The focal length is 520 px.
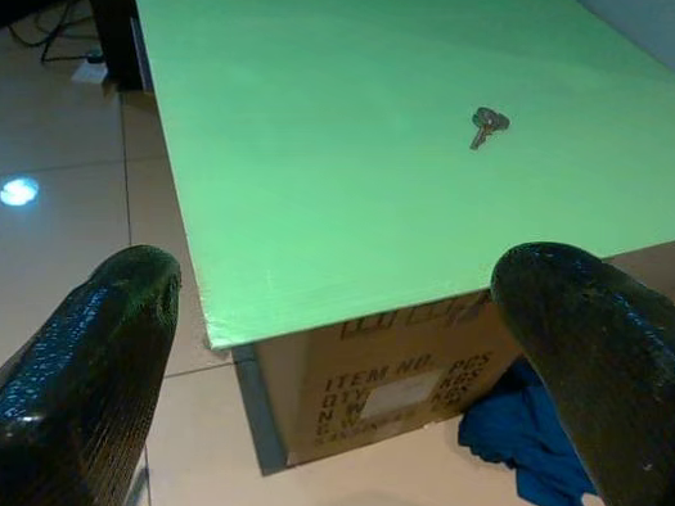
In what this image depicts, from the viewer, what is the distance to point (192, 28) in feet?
1.369

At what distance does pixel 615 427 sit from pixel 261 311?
199mm

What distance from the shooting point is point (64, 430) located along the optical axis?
0.191 ft

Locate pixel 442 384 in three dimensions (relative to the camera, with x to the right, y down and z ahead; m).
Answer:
(0.134, 0.169, 0.678)

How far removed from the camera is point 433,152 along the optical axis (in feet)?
1.176

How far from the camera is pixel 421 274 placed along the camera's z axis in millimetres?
288

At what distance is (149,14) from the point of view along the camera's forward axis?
421 mm

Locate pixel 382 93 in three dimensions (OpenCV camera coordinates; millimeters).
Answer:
(34, -122, 396)

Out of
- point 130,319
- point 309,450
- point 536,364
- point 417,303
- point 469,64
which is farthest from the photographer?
point 309,450

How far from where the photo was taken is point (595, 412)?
7.8 cm

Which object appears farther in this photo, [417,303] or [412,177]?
[412,177]

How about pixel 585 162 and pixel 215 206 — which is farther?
pixel 585 162

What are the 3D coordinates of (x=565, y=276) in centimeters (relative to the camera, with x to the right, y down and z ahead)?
(3.6, 0.4, 8.5)

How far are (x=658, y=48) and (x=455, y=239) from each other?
340 millimetres

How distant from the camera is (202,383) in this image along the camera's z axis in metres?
0.801

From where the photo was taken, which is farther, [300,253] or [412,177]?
[412,177]

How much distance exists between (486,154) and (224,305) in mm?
214

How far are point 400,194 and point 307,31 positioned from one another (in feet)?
0.668

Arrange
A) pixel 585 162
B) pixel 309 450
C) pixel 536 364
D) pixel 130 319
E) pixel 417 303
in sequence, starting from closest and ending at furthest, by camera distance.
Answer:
pixel 130 319 < pixel 536 364 < pixel 417 303 < pixel 585 162 < pixel 309 450

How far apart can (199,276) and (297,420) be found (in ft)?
1.219

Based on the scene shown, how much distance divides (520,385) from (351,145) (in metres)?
0.596

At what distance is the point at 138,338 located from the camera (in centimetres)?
7.7

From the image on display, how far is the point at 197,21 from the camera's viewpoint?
426 millimetres
